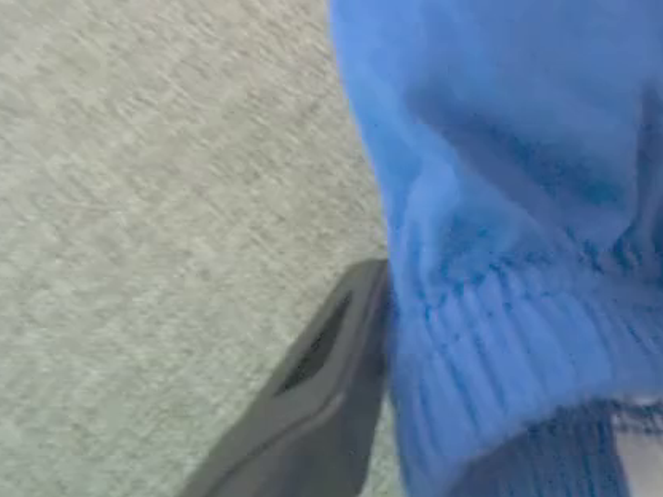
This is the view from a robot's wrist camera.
Prompt: Is it pixel [78, 292] or pixel [448, 72] that's farther from the camera? Tell me briefly.
Response: Of pixel [78, 292] and pixel [448, 72], the more distant from the viewpoint is pixel [78, 292].

Prompt: What depth would a depth sensor at the camera report for pixel [131, 121] (centimetres)? Tell me briefly.
Response: The camera is separated from pixel [131, 121] by 15 centimeters.

Prompt: How far is pixel [241, 384] from where the picture was taken (centimetres)? Tell me briefly.
Response: In this image, the depth of pixel [241, 384] is roughly 13 centimeters.

Prompt: 33 centimeters: is pixel [2, 489] farther than that from the camera? Yes or no?
Response: no

